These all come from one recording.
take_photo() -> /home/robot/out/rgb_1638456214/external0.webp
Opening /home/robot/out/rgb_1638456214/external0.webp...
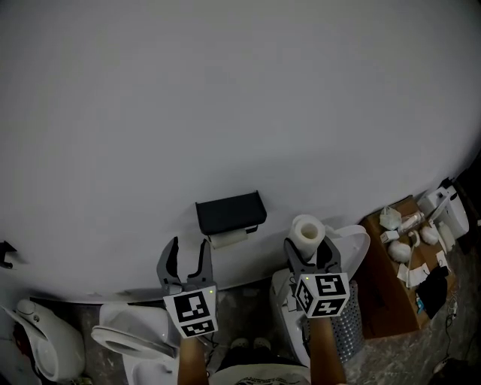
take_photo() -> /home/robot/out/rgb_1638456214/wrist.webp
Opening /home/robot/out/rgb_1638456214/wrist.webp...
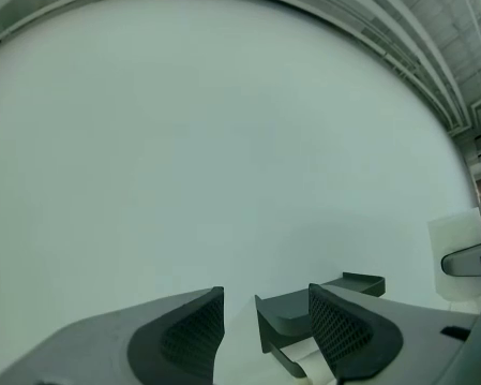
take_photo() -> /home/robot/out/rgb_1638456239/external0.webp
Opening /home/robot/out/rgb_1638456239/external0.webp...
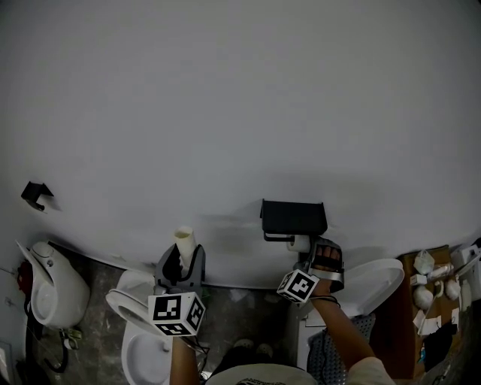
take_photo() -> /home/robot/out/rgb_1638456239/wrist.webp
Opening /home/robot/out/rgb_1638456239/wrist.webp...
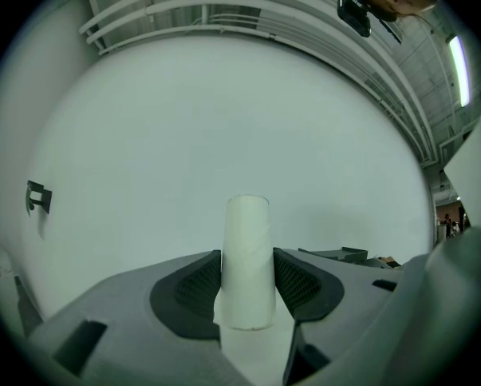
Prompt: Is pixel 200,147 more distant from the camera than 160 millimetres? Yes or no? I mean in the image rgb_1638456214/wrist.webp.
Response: yes

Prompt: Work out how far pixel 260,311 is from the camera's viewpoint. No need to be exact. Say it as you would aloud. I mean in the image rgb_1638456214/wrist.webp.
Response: one hundred seventy-three millimetres

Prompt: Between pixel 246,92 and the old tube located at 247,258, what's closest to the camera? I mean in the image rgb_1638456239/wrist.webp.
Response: the old tube located at 247,258

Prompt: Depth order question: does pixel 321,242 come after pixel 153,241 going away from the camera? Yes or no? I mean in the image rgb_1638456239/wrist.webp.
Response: yes

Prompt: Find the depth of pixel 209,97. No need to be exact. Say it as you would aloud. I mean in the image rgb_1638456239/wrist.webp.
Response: three hundred forty-four millimetres

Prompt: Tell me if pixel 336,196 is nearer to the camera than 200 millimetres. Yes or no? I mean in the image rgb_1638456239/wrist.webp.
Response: no

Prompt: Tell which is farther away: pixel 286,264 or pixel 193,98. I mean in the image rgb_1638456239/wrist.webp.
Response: pixel 193,98

